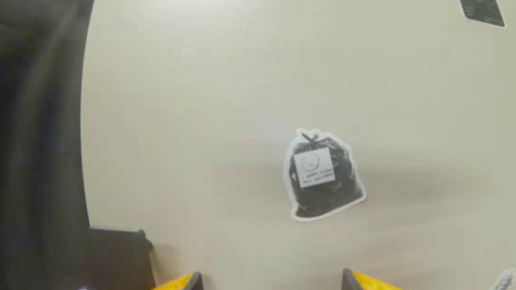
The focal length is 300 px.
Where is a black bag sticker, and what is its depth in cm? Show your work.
Position in the image: (322, 182)
Opposite edges: (285, 181), (352, 159)
Span in the image = sqrt((352 - 285)**2 + (181 - 159)**2) = 71 px
Real span ~ 3.7 cm
Distance from the camera = focal length * real span / span in the image = 300 * 3.7 / 71 = 15.6 cm
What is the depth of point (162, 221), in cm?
15.7
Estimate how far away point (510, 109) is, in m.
0.153
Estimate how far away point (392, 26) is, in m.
0.156
